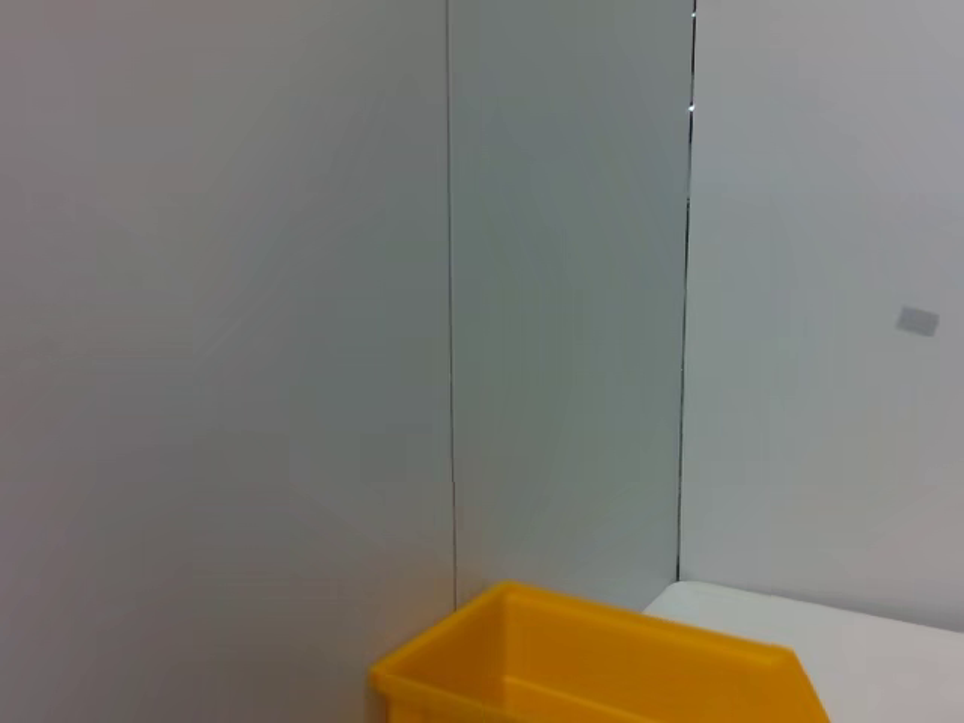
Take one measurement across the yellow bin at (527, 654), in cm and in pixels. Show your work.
True span ≈ 21.3 cm
Opposite edges: (395, 652), (793, 652)
Span in pixels = 793 - 395 = 398 px
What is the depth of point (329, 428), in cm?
43.7
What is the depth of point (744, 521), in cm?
87.8
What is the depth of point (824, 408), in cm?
82.6
